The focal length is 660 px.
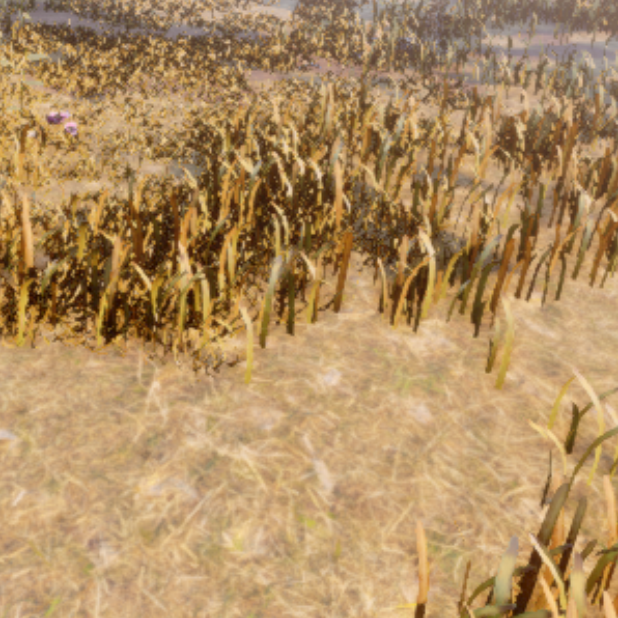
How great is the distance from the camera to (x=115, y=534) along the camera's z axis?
206 inches

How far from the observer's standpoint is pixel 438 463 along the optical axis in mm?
6558

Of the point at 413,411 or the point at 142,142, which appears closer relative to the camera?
the point at 413,411

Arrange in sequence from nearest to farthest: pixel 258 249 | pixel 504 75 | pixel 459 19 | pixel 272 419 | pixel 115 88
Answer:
pixel 272 419 → pixel 258 249 → pixel 115 88 → pixel 504 75 → pixel 459 19

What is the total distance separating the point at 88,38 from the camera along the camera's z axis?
1955cm

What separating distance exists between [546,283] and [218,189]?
15.6 feet

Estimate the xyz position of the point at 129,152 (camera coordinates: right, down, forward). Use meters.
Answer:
(-3.62, -3.15, 12.75)

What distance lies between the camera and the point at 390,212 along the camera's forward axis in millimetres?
10104

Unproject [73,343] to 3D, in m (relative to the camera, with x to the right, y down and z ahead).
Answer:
(-2.56, 0.37, 7.03)

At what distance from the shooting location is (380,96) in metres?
17.6

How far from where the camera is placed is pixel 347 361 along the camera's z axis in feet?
24.9

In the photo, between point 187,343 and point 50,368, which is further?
point 187,343

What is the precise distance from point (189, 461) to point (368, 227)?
18.5 feet

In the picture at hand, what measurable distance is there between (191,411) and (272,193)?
5.27 meters

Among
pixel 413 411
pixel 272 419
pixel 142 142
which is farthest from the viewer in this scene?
pixel 142 142

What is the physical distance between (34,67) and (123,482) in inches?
553

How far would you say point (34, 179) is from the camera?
10387mm

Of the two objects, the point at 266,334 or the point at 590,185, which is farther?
the point at 590,185

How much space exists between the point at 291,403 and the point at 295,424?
286 millimetres

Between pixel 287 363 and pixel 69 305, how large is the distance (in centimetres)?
259

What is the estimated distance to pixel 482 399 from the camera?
744 centimetres

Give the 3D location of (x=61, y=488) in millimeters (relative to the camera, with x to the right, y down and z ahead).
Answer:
(-2036, 1439, 5464)

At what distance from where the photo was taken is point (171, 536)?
5341 mm
